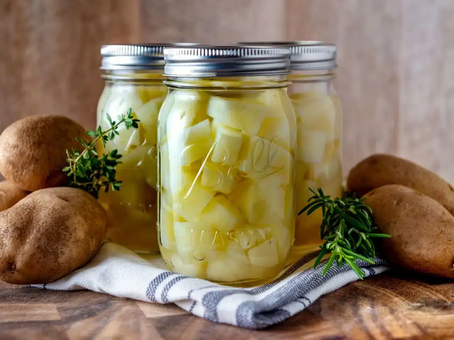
[request] How far is the silver metal jar lid near x=225, y=61 away from the gray striped towel near x=208, y=294 in centimetres? Number only.
[reply] 12.7
[request] Report the depth value at the glass mason jar near x=227, y=163. Measure in centimetres. Number only.
[reply] 49.6
[request] What's the distance from my viewpoint to the gray striped towel near x=208, y=294 in centimetres? Number only.
[reply] 47.9
[request] So which is further, the spot at x=217, y=259 or the spot at x=84, y=90?
[reply] spot at x=84, y=90
